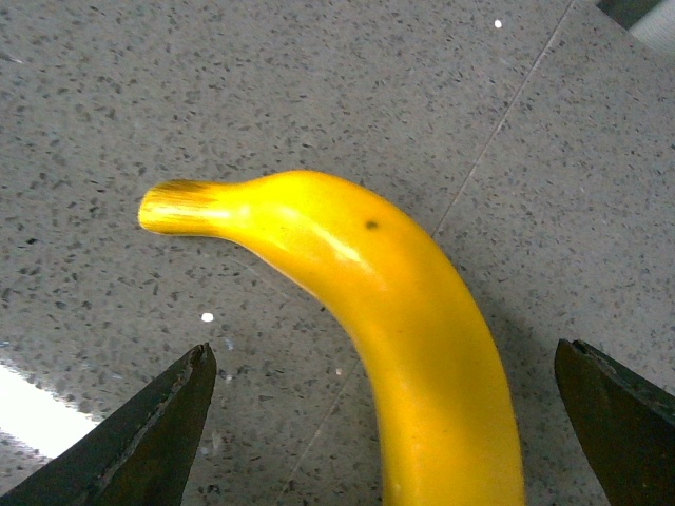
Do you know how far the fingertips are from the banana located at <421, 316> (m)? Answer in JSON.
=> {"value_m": 0.019}
